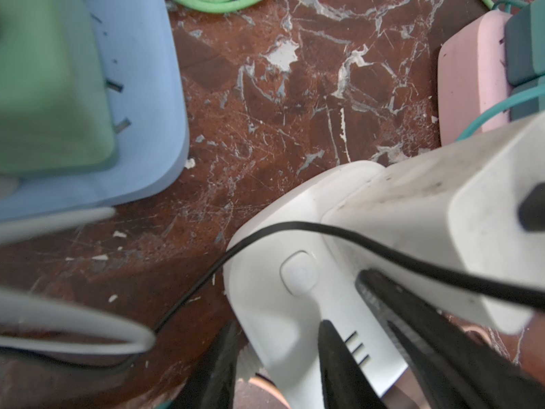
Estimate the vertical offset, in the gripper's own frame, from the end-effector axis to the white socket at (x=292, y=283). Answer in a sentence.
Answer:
Aligning the fingers with the white socket at (x=292, y=283), as seen in the wrist camera, takes a vertical move of 1.8 cm up.
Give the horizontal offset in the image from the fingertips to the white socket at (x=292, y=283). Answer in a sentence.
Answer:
The lateral move that lines the hand up with the white socket at (x=292, y=283) is 0.7 cm right.
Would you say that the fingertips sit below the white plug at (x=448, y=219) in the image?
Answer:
Yes.
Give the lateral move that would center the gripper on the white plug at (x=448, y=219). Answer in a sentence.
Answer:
To be in line with the white plug at (x=448, y=219), the fingertips should slide 3.5 cm right.
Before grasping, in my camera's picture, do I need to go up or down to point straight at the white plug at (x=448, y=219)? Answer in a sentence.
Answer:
In the wrist camera frame, the gripper points at the white plug at (x=448, y=219) by going up.
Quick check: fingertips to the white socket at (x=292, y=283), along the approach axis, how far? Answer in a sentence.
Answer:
The approach-axis offset between the TCP and the white socket at (x=292, y=283) is 0.9 cm.
